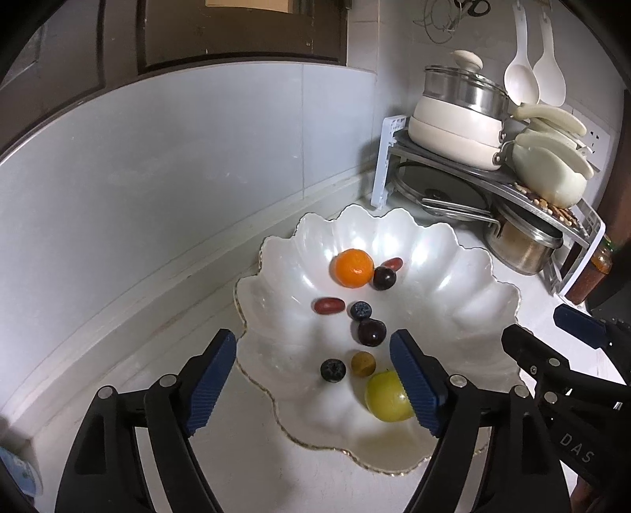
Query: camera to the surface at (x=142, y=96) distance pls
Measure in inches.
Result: It's 4.7 in away.
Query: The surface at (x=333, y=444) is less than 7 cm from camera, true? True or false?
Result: false
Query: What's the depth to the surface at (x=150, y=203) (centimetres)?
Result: Looks like 18.1 cm.
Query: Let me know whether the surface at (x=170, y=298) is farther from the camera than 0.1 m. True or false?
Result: true
